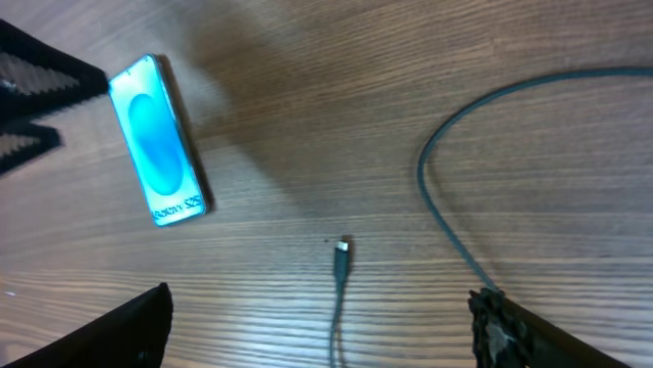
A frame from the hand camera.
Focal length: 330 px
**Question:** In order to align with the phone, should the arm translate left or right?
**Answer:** Left.

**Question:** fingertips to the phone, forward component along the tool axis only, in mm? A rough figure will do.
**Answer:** Approx. 204mm.

